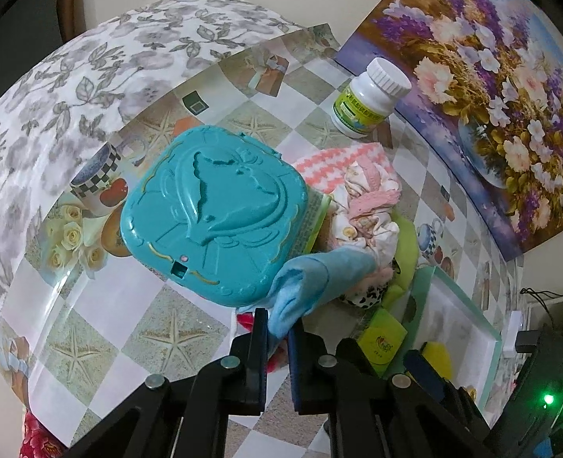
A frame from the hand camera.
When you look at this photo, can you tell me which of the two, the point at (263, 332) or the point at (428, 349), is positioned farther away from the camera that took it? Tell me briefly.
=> The point at (428, 349) is the more distant one.
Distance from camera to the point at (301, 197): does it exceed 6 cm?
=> Yep
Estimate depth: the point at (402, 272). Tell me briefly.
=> About 19.5 cm from the camera.
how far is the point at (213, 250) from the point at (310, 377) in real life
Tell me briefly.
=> The distance is about 6.3 cm.
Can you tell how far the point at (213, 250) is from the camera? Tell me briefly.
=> I'd estimate 9.9 cm.
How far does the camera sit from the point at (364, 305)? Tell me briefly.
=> The point at (364, 305) sits about 19.0 cm away.
